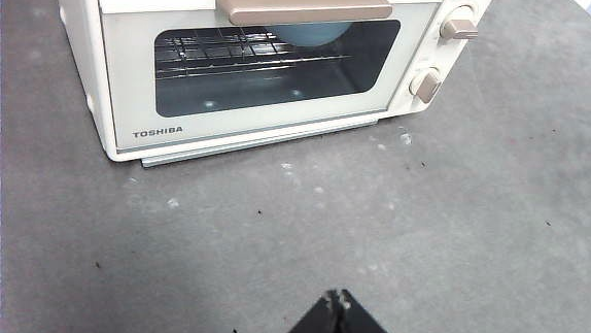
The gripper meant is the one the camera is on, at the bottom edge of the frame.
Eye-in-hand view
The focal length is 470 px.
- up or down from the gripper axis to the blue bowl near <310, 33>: up
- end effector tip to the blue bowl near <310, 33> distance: 0.336 m
